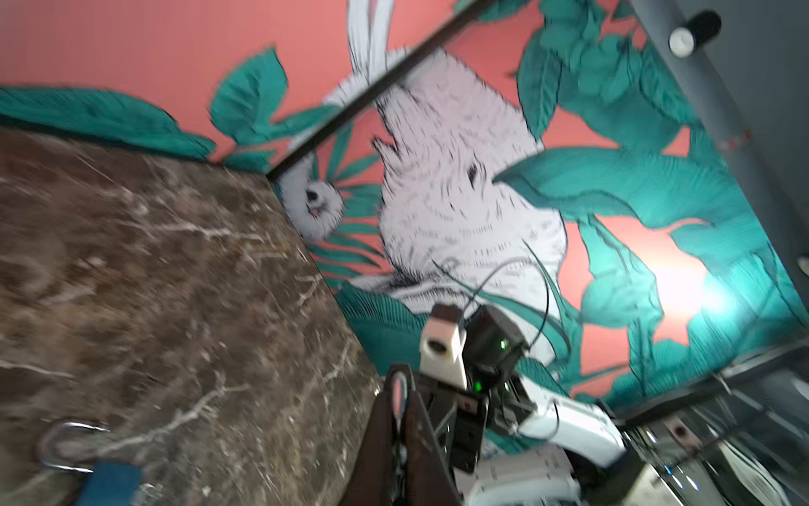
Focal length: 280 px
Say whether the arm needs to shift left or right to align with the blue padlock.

Left for the blue padlock.

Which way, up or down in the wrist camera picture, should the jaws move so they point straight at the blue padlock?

Move down in the image.

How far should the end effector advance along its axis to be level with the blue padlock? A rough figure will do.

About 77 millimetres.

